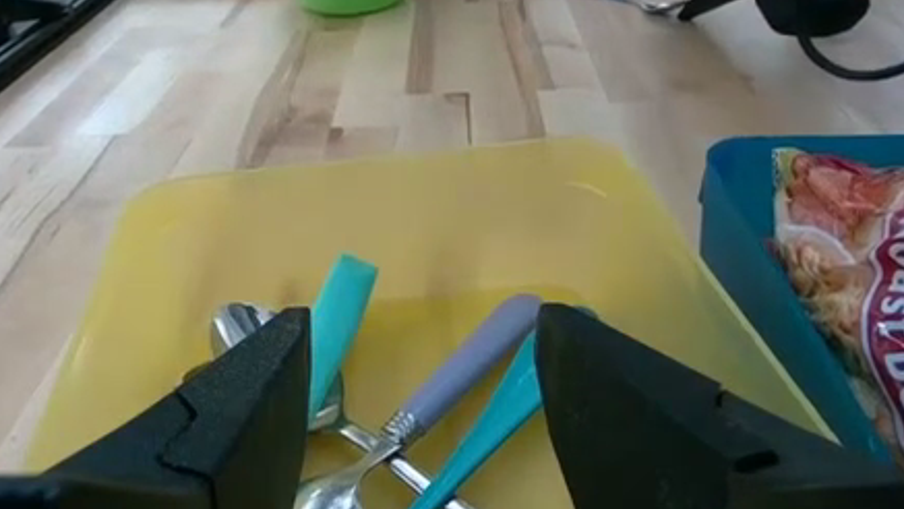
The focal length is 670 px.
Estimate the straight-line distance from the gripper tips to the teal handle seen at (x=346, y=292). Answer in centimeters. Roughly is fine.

From the fingertips, the distance to the teal handle seen at (x=346, y=292) comes to 13 centimeters.

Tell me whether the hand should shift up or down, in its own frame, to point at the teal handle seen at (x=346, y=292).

To aim directly at the teal handle seen at (x=346, y=292), the end effector must shift, in its own frame, down.

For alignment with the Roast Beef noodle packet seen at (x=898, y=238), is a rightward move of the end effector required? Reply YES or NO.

YES.

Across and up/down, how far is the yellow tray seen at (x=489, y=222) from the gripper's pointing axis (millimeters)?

Aligning the claw with the yellow tray seen at (x=489, y=222) in the end effector's frame takes 39 millimeters to the right and 38 millimeters down.

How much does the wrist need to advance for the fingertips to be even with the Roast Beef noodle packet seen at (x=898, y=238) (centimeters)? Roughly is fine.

Counting only the direction the gripper points, the Roast Beef noodle packet seen at (x=898, y=238) is ahead of the jaw tips by 7 centimeters.

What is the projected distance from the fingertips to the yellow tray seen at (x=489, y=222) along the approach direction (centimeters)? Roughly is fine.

Moving straight along its axis, the tool tip reaches the level of the yellow tray seen at (x=489, y=222) after 15 centimeters.

